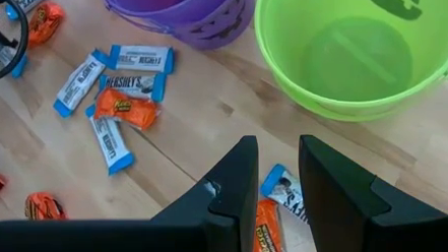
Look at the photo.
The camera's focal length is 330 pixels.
1. How far forward is the lime-green plastic bucket at (368, 17), measured from the fingertips along where the gripper points in meters? Leave out the unit.
0.250
2. Which direction along the image's vertical axis must the gripper shift to point at the lime-green plastic bucket at (368, 17)?
up
3. Please say if the lime-green plastic bucket at (368, 17) is on the left or right of the tool.
right
